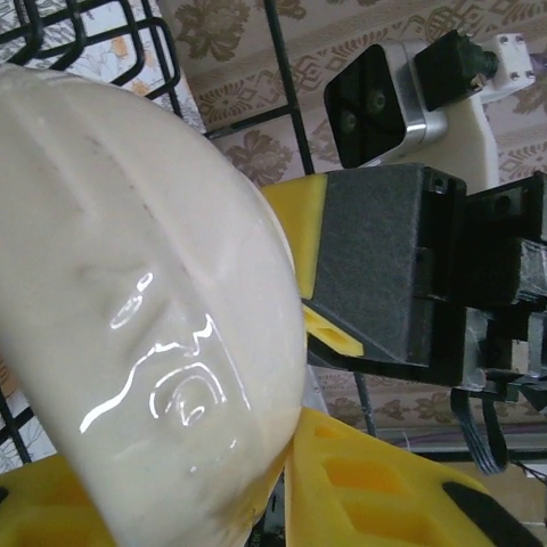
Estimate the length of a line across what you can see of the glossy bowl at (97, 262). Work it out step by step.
Physical span ≈ 7.1 cm
Edge pixels: (10, 67), (254, 482)
Apparent span = sqrt((254 - 10)^2 + (482 - 67)^2) = 481 px
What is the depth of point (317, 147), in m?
0.46
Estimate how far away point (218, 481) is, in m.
0.06
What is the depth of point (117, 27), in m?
0.28
